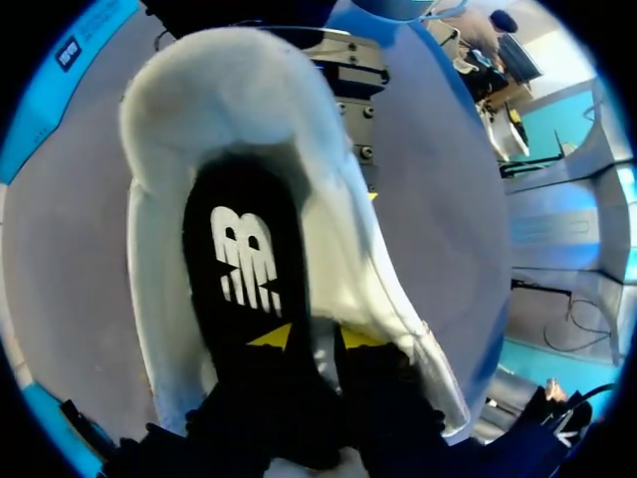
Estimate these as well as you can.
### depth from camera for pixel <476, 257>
19.5 cm

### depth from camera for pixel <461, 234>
18.7 cm

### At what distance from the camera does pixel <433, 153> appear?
18.2 cm

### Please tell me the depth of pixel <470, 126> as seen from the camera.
20.9 cm

